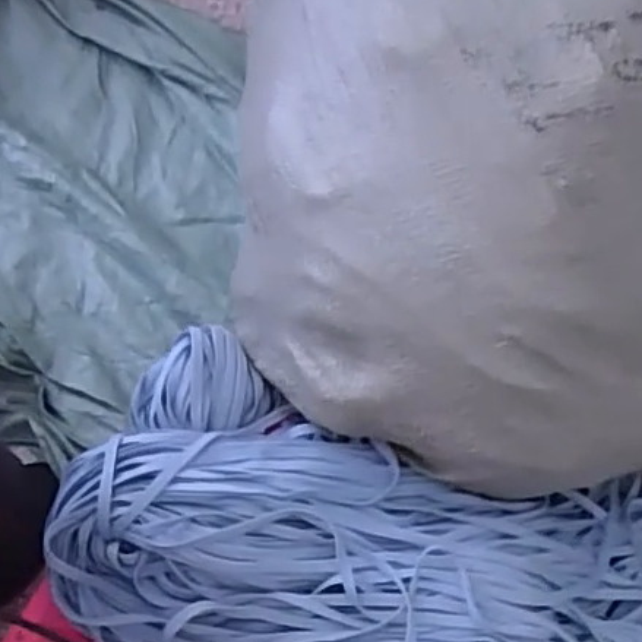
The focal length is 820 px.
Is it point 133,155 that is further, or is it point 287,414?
point 133,155

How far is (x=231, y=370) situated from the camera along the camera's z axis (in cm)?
59.6

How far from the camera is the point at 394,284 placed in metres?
0.485

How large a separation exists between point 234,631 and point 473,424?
0.697ft

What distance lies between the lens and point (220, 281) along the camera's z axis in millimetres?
757

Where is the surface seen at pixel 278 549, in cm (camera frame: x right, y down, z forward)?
(-2.8, 15.0, 53.5)

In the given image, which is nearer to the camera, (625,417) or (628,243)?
(628,243)

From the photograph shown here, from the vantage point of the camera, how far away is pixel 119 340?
29.91 inches

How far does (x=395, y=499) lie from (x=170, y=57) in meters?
0.526

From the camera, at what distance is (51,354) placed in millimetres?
740

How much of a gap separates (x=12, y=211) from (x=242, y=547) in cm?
45.7

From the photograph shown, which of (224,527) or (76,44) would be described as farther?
(76,44)

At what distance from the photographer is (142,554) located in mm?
541

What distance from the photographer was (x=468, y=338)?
1.559 feet

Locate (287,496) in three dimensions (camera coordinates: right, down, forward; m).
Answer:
(-0.023, 0.118, 0.549)

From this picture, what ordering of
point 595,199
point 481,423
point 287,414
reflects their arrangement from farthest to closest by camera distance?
point 287,414, point 481,423, point 595,199

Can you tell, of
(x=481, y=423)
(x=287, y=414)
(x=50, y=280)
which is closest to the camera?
(x=481, y=423)

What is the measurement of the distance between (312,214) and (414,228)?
73mm

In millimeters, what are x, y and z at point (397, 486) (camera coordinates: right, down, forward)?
(53, 116, 576)

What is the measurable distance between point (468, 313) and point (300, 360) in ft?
0.393

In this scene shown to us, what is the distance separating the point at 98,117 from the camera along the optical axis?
0.848 metres

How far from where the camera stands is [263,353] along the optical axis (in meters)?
0.588

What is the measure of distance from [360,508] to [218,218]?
361mm
